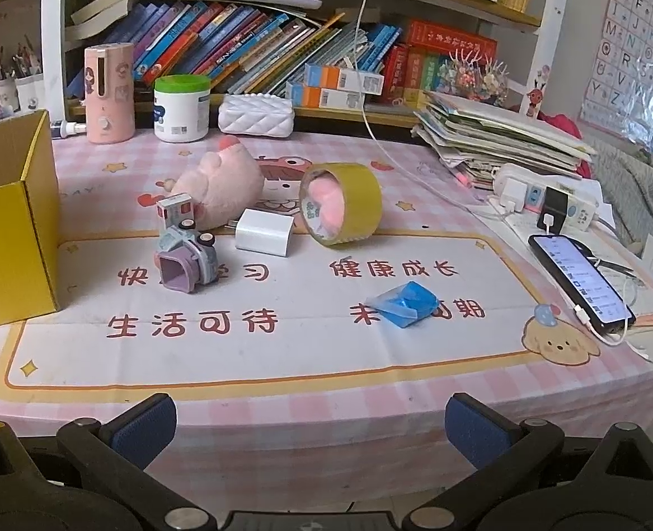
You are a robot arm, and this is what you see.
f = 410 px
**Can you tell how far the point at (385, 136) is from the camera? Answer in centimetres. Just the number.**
82.0

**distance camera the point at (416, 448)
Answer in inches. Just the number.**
11.3

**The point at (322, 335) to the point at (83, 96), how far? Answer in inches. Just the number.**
28.1

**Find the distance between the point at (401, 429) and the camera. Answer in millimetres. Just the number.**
275

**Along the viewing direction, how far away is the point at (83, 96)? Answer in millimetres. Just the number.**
678

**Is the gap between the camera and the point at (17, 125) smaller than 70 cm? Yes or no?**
yes

